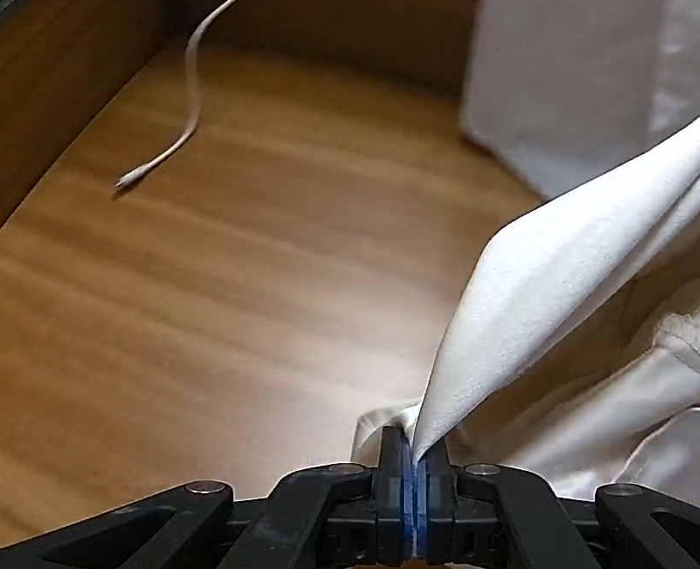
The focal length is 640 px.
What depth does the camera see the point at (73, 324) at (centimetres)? 38.2 cm
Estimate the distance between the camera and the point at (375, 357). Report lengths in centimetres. 37.3 cm
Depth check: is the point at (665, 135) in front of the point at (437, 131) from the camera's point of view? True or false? true
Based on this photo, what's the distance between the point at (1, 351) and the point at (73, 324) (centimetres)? 5.3 cm
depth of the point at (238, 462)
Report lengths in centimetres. 33.5 cm
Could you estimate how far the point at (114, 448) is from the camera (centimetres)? 33.6 cm
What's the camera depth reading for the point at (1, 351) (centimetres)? 36.8 cm
